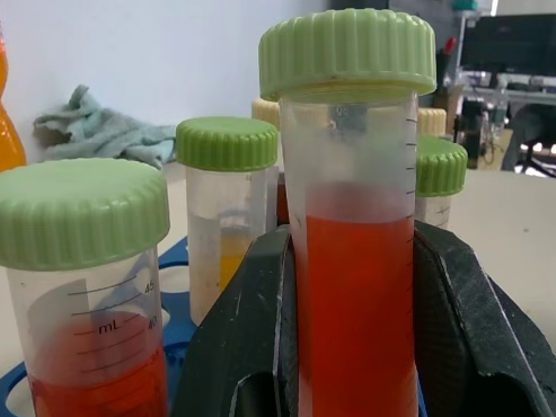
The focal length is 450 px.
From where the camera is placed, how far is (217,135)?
144 mm

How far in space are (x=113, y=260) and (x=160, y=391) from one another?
44 millimetres

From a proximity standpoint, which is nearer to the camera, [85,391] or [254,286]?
[254,286]

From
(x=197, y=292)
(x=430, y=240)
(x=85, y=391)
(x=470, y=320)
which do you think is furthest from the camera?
(x=197, y=292)

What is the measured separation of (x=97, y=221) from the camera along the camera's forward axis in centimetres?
8.3

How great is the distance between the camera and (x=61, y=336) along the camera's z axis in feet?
0.31

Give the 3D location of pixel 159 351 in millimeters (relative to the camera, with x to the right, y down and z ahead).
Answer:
(-29, 35, 112)

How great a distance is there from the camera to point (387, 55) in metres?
0.07

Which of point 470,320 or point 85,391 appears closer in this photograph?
point 470,320

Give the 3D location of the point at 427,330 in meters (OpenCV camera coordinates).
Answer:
(0.026, 0.021, 0.075)

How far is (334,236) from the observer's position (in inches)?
3.10

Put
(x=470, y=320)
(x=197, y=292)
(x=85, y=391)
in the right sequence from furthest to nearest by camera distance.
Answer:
(x=197, y=292), (x=85, y=391), (x=470, y=320)

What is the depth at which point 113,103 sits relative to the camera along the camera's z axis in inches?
24.65

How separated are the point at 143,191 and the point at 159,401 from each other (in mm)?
57

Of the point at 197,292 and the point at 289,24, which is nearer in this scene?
the point at 289,24

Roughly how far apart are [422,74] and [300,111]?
0.87 inches

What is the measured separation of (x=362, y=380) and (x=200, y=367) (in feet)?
0.12

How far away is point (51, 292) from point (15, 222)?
0.02m

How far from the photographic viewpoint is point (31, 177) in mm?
95

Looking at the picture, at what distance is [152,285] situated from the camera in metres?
0.10

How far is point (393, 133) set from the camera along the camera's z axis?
78 mm

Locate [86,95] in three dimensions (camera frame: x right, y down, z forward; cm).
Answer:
(-22.6, -13.5, 53.7)

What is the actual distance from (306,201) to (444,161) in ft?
0.21
